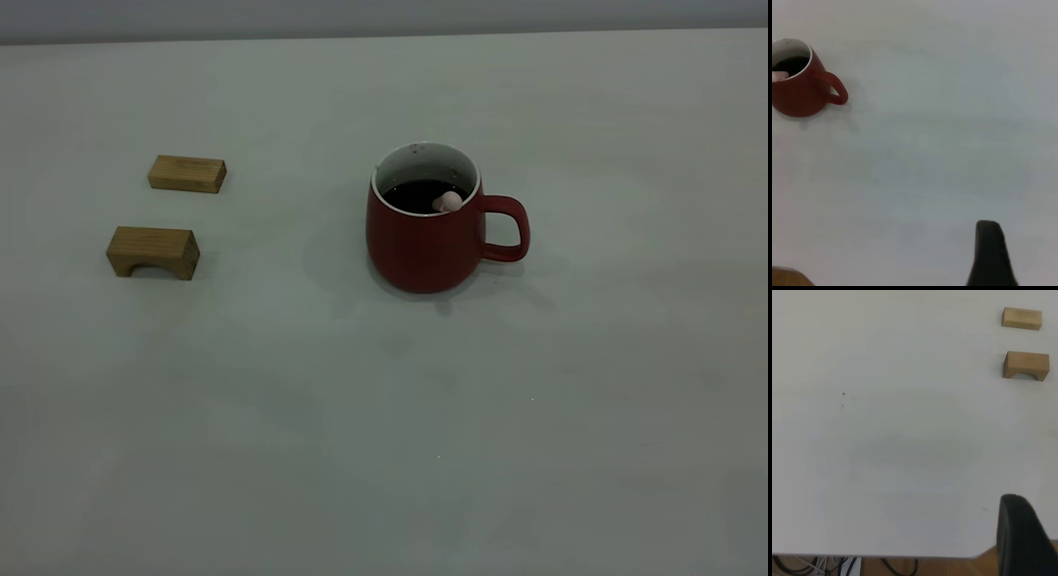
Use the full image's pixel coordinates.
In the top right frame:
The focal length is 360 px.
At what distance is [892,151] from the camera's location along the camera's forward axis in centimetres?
54.4

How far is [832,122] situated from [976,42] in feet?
0.948

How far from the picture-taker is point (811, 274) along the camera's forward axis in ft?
1.518

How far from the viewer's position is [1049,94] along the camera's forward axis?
1.923 feet

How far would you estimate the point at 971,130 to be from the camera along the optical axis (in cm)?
55.8

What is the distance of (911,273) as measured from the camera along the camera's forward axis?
459 millimetres

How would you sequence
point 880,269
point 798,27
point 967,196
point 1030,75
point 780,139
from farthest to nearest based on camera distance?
1. point 798,27
2. point 1030,75
3. point 780,139
4. point 967,196
5. point 880,269

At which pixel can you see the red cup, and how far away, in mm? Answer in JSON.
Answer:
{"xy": [796, 98], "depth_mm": 532}

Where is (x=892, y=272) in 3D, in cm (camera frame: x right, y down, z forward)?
(-2.9, 16.4, 46.0)

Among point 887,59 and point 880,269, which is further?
point 887,59

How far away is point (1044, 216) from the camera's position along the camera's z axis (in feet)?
1.602

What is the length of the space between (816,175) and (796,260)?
118mm

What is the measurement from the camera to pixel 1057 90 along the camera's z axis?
59.0cm

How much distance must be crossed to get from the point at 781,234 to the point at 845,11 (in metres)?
0.421

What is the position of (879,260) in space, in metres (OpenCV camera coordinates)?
(-0.045, 0.151, 0.468)

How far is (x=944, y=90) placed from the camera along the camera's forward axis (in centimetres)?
59.6

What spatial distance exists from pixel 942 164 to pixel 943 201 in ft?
0.187

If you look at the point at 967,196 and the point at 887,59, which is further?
the point at 887,59
